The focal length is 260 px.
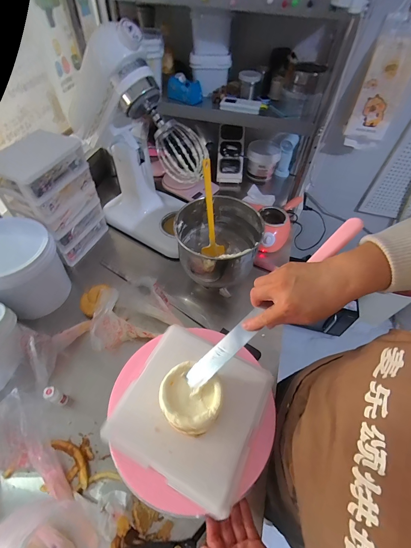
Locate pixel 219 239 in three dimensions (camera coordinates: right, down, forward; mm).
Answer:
(44, -108, 826)

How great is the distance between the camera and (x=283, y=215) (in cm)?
86.8

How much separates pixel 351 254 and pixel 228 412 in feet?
1.067

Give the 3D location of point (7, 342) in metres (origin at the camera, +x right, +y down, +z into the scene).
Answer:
(-0.436, 0.151, 0.574)

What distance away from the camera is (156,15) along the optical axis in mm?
807

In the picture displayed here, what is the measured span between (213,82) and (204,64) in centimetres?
5.4

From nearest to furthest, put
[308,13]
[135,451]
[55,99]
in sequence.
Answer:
[135,451], [308,13], [55,99]

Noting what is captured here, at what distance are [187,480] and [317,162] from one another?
1156 mm

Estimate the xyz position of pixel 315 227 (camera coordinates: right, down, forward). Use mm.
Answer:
(451, -190, 1068)

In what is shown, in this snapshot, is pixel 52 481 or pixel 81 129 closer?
pixel 52 481

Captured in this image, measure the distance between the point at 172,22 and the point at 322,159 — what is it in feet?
2.346

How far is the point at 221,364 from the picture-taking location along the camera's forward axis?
40.7 cm

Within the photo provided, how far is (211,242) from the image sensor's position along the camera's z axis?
28.97 inches

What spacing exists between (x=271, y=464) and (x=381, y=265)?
423mm

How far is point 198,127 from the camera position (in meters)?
0.967

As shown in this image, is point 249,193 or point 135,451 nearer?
point 135,451

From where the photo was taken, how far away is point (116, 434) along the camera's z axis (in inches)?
16.57

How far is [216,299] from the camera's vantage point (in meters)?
0.786

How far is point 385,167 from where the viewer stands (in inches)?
40.94

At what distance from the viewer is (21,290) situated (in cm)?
59.5

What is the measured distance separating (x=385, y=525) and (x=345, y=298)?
0.690 ft

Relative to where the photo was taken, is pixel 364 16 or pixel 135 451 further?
pixel 364 16

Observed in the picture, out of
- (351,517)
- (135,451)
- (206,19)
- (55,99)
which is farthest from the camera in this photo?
(55,99)
